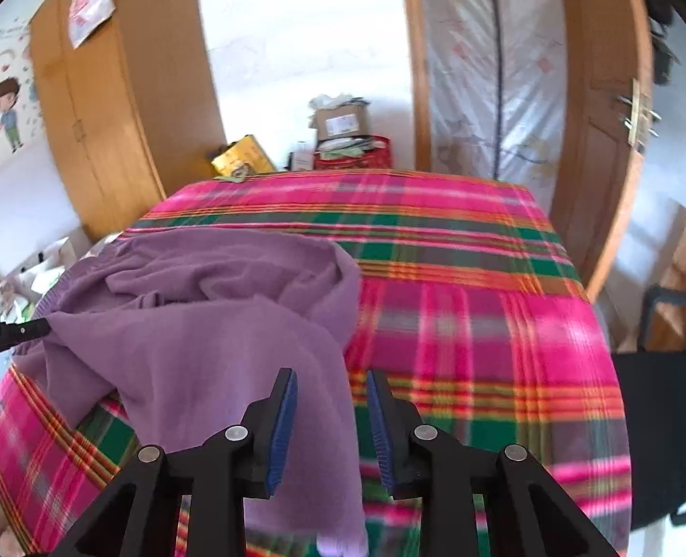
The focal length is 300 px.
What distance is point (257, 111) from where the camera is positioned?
127.3 cm

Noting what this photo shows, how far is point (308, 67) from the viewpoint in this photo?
1.090 metres

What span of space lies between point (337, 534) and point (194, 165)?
1.442 m

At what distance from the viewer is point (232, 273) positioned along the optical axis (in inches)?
10.07

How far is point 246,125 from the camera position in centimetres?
133.3

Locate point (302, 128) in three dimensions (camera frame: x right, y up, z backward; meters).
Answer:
(-0.190, 0.723, -1.294)

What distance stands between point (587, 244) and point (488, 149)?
0.867 meters

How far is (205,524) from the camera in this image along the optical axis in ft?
0.131

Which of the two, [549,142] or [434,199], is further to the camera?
[549,142]

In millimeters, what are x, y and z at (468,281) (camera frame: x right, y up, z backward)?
(124, -1, -276)

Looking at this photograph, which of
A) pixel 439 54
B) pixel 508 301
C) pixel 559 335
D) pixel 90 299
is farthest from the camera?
pixel 439 54

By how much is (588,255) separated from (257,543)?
106.7 cm

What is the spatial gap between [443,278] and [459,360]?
9.8 centimetres

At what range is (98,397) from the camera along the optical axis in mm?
191

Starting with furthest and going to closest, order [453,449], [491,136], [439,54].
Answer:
1. [491,136]
2. [439,54]
3. [453,449]

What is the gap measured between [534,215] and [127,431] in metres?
0.557

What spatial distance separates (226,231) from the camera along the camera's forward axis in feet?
1.205

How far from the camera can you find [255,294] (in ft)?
0.799

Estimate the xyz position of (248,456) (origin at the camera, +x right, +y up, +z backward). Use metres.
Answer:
(-0.026, -0.048, -0.068)

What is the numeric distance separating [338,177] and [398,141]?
0.885 meters

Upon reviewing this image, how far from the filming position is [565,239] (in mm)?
1100

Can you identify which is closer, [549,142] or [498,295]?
[498,295]

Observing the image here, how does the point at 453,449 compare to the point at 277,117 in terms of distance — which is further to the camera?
the point at 277,117
